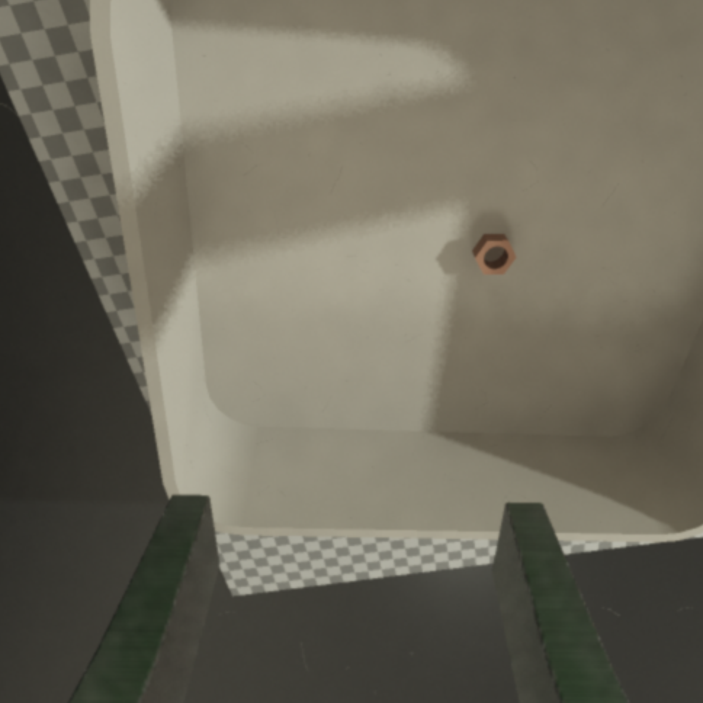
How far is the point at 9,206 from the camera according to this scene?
26.7 centimetres

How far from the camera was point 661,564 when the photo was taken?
0.41 m

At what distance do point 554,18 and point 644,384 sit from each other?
0.19m

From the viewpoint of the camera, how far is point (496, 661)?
466mm

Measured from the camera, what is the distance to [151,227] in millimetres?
210

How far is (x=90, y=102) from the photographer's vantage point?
0.24 m

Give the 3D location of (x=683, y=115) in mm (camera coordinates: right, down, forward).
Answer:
(135, -96, 246)

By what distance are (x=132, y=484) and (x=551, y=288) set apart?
256mm

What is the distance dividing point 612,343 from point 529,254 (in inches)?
2.74

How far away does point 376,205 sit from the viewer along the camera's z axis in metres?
0.26

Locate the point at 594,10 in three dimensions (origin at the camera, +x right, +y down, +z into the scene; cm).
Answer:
(9.0, -12.6, 22.6)

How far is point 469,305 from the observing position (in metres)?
0.29

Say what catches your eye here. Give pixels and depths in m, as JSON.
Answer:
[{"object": "bin", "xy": [374, 201], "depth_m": 0.263}, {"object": "nut", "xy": [496, 265], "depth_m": 0.275}]

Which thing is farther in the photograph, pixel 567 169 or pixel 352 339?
pixel 352 339

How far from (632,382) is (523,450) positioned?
0.221 ft

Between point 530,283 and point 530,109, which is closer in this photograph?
point 530,109

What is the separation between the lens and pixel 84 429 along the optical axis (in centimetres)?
33.4

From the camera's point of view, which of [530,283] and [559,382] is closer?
[530,283]
